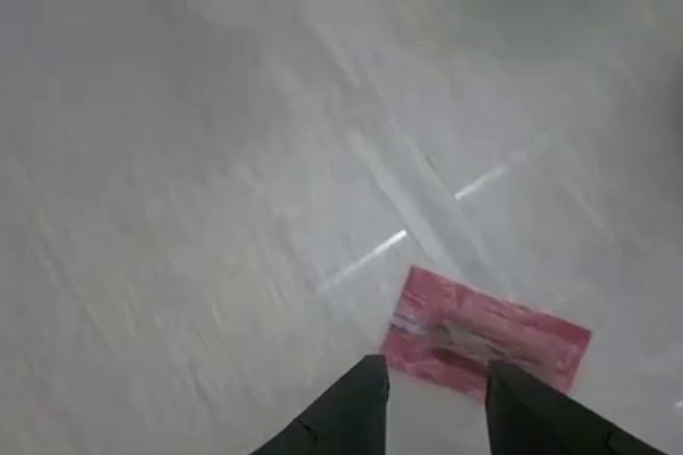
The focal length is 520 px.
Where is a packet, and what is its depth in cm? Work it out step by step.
Location: (485, 340)
Endpoints: (394, 314), (574, 379)
Size in pixels = √((574 − 394)² + (379 − 314)²) = 191 px
Actual size ≈ 10.9 cm
Distance = focal length × actual size / size in pixels = 520 × 10.9 / 191 = 29.7 cm
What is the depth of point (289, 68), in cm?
32.5
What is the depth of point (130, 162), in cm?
31.6
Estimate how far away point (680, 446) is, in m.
0.289
